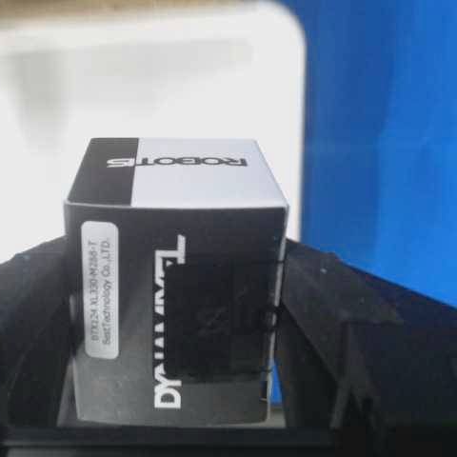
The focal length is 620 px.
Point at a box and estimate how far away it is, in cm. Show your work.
Position in the image: (176, 221)
Edge pixels: (71, 281), (280, 283)
Span in the image = √((280 − 71)² + (283 − 281)²) = 209 px
Real span ≈ 4.5 cm
Depth = focal length × real span ÷ span in the image = 620 × 4.5 ÷ 209 = 13.3 cm
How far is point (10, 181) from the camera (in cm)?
44.7
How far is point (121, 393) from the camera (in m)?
0.150
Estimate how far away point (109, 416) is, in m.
0.150
